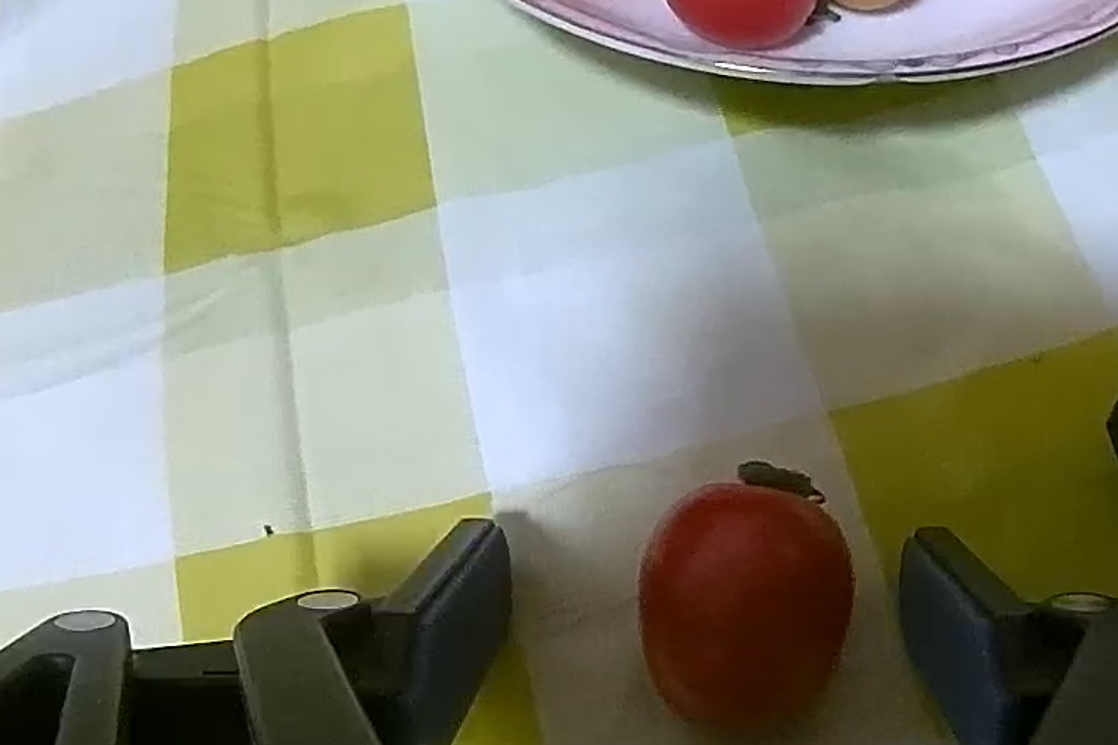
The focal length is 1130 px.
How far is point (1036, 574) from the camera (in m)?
0.170
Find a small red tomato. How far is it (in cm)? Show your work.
Position in the image: (744, 574)
Edges: (639, 598), (851, 598)
Size in pixels = 851 - 639 = 212 px
Real size ≈ 2.9 cm
Depth = focal length * real size / size in pixels = 1130 * 2.9 / 212 = 15.5 cm
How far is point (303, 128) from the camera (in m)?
0.215
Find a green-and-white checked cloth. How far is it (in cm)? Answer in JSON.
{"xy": [236, 257], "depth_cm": 19.9}
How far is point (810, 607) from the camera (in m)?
0.148
